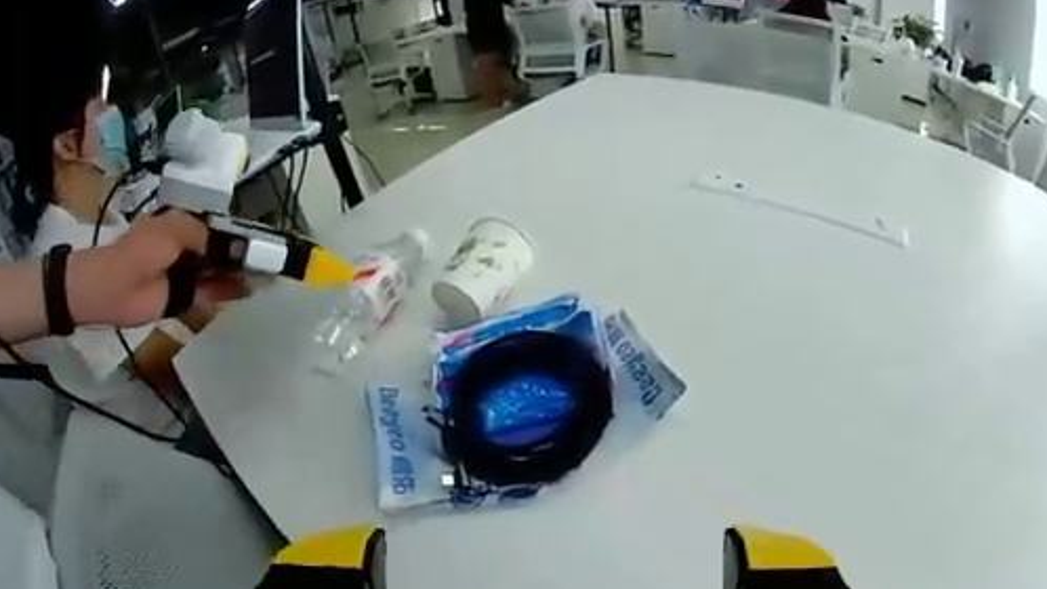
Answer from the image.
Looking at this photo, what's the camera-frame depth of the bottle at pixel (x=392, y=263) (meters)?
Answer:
0.398 m
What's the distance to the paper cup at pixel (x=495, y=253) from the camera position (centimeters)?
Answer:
36.7 cm
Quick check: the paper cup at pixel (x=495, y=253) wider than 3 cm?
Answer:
yes
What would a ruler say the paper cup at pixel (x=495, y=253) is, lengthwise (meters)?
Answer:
0.096 m
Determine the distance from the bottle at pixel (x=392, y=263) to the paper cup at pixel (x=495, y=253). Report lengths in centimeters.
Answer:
10.7 cm
